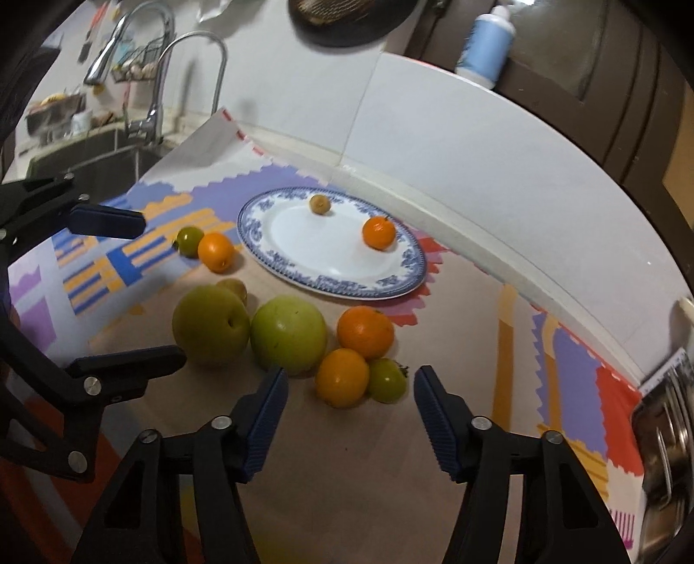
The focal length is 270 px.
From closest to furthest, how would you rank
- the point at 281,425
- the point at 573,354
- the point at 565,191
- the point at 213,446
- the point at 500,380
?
the point at 213,446 → the point at 281,425 → the point at 500,380 → the point at 565,191 → the point at 573,354

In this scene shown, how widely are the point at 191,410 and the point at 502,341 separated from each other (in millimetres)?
303

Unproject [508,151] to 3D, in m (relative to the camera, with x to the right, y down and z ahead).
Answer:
(0.204, -0.191, 0.264)

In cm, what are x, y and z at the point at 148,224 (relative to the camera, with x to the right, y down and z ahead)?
(-22.2, -8.1, 22.2)

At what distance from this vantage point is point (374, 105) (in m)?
0.312

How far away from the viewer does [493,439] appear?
6.2 centimetres

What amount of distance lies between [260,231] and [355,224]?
0.132m

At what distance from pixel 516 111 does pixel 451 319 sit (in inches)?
11.14

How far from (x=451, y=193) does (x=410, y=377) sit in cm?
26.7

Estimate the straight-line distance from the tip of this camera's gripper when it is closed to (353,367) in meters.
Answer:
0.025

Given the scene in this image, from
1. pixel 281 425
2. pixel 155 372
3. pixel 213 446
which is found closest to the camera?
pixel 213 446

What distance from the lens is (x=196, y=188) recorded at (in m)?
0.301

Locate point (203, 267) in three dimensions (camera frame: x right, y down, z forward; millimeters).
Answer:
(-129, -27, 207)

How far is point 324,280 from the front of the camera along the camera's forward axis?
0.748ft

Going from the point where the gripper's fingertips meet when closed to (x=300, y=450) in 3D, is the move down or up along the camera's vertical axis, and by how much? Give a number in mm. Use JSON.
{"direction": "down", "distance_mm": 50}

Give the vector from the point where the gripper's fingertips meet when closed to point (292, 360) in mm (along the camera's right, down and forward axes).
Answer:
(-35, -1, 19)

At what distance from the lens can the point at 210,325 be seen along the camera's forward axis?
12.6 cm

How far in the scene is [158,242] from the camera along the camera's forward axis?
0.684 feet

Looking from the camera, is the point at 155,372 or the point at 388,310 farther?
the point at 388,310

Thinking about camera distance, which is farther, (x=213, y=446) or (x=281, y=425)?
(x=281, y=425)

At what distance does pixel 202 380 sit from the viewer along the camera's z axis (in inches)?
5.59

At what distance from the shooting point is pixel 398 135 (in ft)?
1.061

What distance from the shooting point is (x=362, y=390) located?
15.3cm

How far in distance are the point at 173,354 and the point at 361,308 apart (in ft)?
0.410

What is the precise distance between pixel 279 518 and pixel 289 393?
7.9cm

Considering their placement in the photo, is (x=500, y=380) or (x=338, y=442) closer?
(x=338, y=442)

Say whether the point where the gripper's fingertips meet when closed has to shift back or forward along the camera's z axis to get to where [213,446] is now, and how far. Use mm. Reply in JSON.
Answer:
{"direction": "back", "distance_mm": 67}
